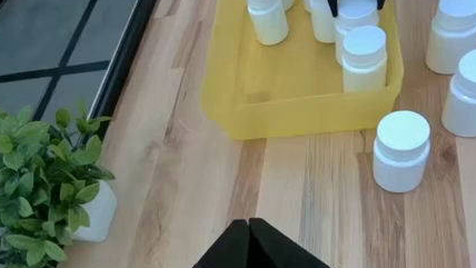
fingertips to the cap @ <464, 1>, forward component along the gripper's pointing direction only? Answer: 23.5 cm
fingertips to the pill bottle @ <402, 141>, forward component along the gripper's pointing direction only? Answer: 15.7 cm
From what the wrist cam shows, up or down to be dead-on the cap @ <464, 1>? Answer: up
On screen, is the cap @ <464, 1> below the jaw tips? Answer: no
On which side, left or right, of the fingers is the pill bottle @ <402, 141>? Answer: right
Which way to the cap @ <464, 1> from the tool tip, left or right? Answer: right
